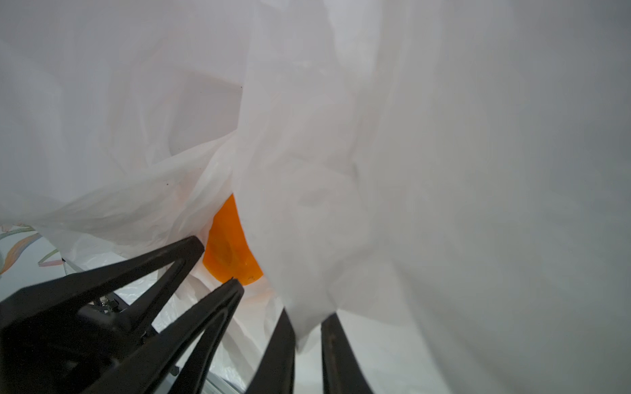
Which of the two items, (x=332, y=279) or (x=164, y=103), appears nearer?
(x=332, y=279)

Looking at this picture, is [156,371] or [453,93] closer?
[156,371]

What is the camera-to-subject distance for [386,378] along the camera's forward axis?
183mm

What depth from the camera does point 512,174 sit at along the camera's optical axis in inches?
4.73

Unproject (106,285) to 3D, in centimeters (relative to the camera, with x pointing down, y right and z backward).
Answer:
(4.2, -10.7, -11.2)

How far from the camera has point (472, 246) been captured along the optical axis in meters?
0.137

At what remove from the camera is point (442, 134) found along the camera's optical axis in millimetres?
128

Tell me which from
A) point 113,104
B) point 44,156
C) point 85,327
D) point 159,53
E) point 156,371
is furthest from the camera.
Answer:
point 44,156

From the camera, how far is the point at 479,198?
12.9 cm

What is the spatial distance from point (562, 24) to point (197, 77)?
0.228m

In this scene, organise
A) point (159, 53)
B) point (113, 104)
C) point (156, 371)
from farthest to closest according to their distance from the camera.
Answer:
point (113, 104) → point (159, 53) → point (156, 371)

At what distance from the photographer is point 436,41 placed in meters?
0.117

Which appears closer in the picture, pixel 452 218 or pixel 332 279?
pixel 452 218

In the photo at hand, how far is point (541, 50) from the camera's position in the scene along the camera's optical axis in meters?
0.103

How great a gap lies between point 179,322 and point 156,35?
232 millimetres

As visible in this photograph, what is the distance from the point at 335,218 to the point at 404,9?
0.405 ft

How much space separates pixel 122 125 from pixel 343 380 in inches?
12.90

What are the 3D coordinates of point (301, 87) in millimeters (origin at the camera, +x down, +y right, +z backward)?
(-70, -10, -152)

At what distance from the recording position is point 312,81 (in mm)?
148

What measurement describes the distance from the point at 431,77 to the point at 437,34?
1.9cm

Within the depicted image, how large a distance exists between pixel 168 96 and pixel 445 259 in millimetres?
266

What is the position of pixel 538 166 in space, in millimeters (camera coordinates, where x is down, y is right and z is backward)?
(-14, 108, -115)

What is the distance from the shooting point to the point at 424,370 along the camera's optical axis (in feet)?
0.555
